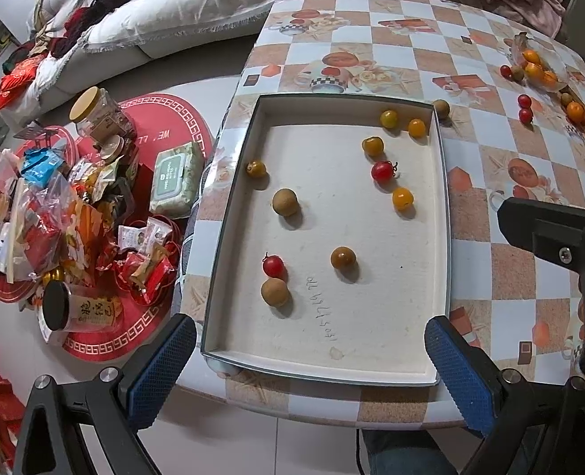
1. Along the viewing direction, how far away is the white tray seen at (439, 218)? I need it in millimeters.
244 mm.
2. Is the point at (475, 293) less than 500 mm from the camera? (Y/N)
Y.
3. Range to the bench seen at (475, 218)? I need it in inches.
9.9 in.
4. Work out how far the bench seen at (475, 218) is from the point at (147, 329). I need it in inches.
23.2 in.
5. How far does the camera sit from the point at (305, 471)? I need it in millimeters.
686 mm.
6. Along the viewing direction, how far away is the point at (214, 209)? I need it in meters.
0.306 m.
